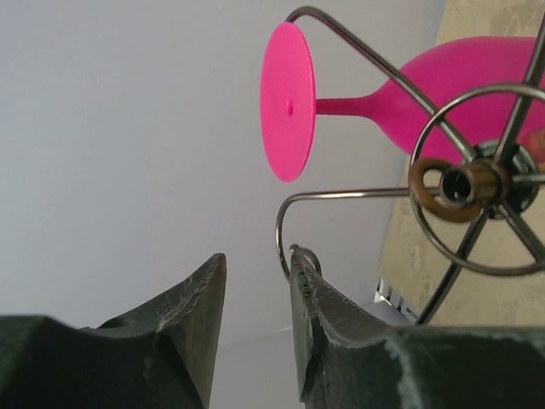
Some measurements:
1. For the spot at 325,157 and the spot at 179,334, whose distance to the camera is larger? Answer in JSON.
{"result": "spot at 325,157"}
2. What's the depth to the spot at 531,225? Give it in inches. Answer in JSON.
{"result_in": 15}
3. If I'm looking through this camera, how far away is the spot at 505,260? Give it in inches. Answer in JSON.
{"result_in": 16}
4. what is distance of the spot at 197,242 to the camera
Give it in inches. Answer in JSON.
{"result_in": 18}
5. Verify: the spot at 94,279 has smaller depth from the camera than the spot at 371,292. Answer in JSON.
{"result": true}
